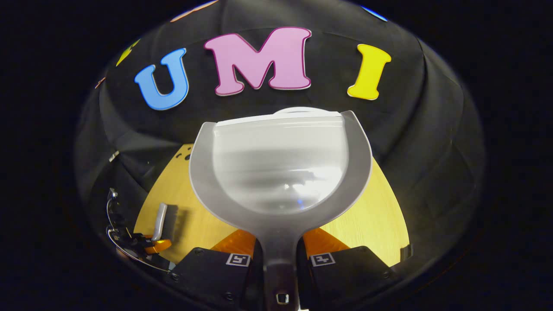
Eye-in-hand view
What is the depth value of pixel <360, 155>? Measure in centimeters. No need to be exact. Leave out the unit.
13

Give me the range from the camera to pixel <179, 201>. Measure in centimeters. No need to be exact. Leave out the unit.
40

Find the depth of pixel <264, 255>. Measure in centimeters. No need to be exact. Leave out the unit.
7

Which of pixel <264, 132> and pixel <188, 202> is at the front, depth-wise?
pixel <264, 132>

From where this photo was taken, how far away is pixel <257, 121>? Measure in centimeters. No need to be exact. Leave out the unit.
16

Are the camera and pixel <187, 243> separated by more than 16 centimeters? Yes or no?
yes

